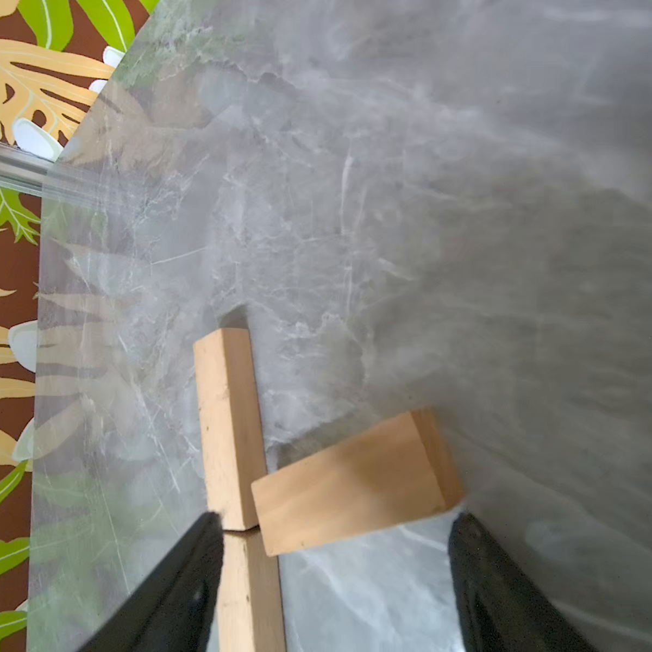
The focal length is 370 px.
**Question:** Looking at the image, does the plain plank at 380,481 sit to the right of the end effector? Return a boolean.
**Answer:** True

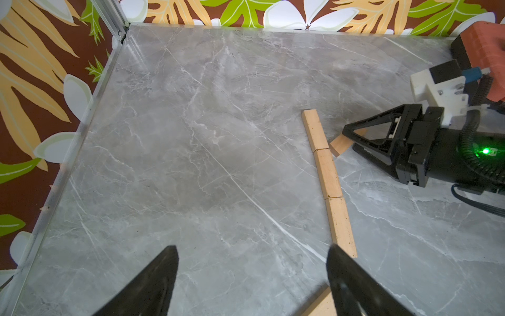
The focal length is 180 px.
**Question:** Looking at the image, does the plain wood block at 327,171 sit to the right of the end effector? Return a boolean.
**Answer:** True

